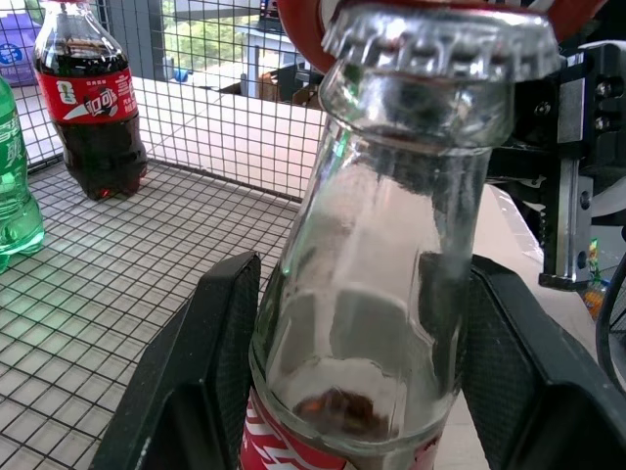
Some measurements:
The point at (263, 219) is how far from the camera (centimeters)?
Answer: Estimated at 31.8 cm.
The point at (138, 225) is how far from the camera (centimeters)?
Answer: Somewhere near 29.5 cm.
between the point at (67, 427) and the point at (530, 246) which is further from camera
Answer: That's the point at (530, 246).
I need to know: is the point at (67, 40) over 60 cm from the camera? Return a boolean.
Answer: False
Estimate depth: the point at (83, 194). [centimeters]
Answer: About 32.1 cm from the camera.
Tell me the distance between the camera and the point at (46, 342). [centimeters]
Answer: The camera is 20.3 cm from the point at (46, 342).
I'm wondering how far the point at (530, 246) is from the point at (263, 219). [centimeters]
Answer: That's roughly 22.9 cm.
